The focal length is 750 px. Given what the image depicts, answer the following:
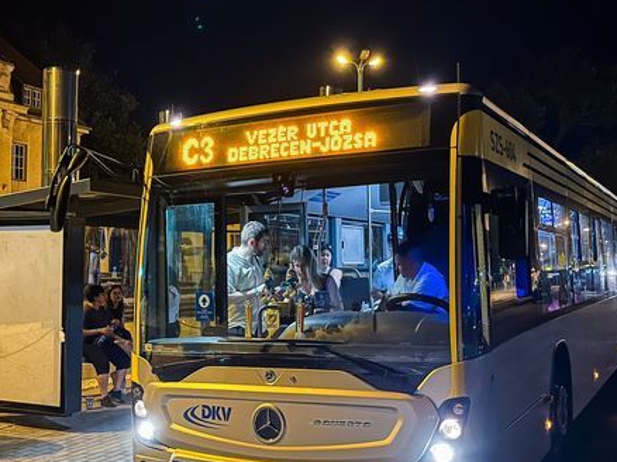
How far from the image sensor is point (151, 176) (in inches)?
219

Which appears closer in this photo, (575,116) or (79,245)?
(79,245)

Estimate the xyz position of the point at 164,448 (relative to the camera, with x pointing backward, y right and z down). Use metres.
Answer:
(-5.14, -0.98, 1.48)

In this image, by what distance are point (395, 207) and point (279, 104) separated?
123cm

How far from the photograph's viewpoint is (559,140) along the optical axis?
4664 cm

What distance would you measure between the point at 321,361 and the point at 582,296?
4.49 meters

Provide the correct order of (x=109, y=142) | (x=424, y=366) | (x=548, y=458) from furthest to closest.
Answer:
(x=109, y=142), (x=548, y=458), (x=424, y=366)

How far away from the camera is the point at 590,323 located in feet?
28.1

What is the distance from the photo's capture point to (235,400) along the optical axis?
4.83 meters

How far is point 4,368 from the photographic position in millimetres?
8619

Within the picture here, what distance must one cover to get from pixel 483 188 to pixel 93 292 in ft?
21.4

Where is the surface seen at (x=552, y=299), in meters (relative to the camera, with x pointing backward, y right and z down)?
(-6.49, 2.12, 0.59)

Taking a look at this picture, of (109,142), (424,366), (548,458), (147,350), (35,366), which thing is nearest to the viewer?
(424,366)

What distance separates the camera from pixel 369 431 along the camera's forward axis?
14.5ft

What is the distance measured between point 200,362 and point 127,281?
13720 millimetres

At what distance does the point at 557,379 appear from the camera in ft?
22.3

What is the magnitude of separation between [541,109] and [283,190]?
4162cm

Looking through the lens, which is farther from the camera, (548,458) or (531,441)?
(548,458)

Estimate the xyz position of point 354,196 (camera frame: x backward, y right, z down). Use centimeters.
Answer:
(-575, 35, -26)

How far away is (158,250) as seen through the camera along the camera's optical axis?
5.49 m

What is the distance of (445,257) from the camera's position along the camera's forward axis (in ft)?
15.4

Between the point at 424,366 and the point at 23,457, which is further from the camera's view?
the point at 23,457

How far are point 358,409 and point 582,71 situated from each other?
148ft
